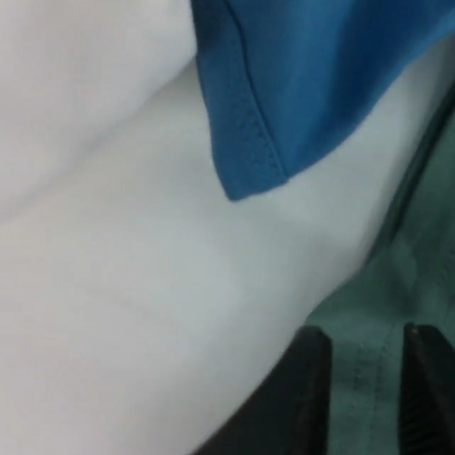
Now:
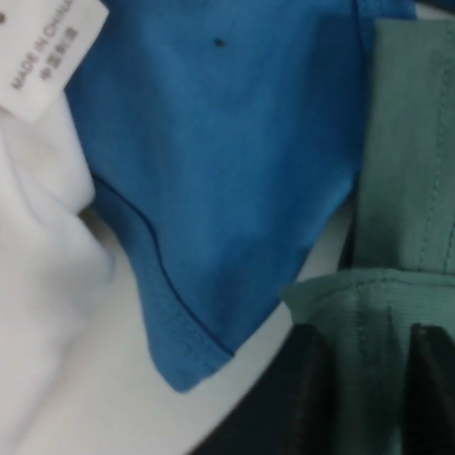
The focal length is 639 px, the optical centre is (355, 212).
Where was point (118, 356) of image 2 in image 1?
[135, 160]
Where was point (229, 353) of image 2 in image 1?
[286, 178]
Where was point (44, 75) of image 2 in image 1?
out of view
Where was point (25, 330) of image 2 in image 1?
[91, 91]
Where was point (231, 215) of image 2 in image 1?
[331, 44]
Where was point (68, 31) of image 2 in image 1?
out of view
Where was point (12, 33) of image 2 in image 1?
out of view
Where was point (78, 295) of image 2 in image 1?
[156, 73]
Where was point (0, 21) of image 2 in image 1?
out of view
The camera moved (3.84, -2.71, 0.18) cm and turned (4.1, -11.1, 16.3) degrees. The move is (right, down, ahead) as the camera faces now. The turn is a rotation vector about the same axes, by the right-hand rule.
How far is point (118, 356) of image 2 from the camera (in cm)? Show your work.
In image 1: (135, 160)
Lens distortion: small
Corrected for the turn = (135, 160) rotated by (-4.1, 11.1, -16.3) degrees = (266, 251)
Disparity in x = 266 - 118 = 148 px
Pixels from centre = 266 - 355 = -89 px
Depth = (focal length × move right - pixels from centre × move ahead) / disparity = (639 × 3.84 - (-89) × 0.18) / 148 = (2453.76 - (-16.02)) / 148 = 2469.78 / 148 = 16.7 cm
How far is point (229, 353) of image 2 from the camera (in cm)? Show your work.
In image 1: (286, 178)
Lens distortion: small
Corrected for the turn = (286, 178) rotated by (-4.1, 11.1, -16.3) degrees = (408, 226)
Disparity in x = 408 - 229 = 179 px
Pixels from centre = 408 - 355 = 53 px
Depth = (focal length × move right - pixels from centre × move ahead) / disparity = (639 × 3.84 - 53 × 0.18) / 179 = (2453.76 - 9.54) / 179 = 2444.22 / 179 = 13.7 cm
